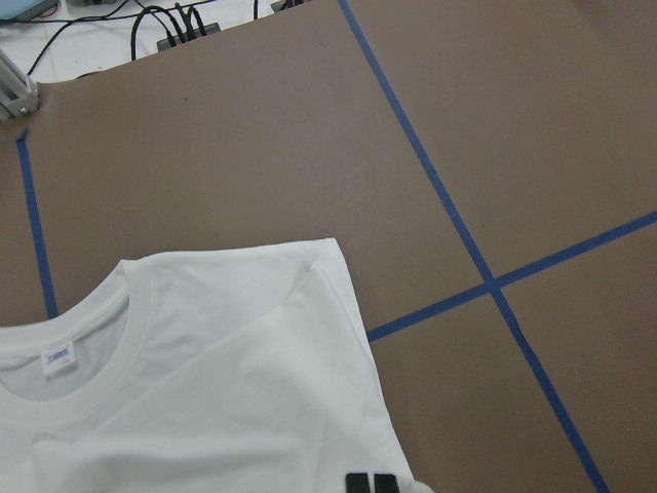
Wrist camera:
The range from the camera to point (254, 457) is 39cm.
The range from the camera to point (25, 70) is 70cm.
The range from the camera to point (122, 149) is 52cm.
The range from the camera to point (481, 366) is 42cm.
The range from the camera to point (197, 376) is 42cm.
The range from the camera to point (114, 259) is 47cm.
The estimated depth of point (609, 35) from the camera is 54cm.
The vector from point (114, 259) to point (481, 366) has a length of 36cm.
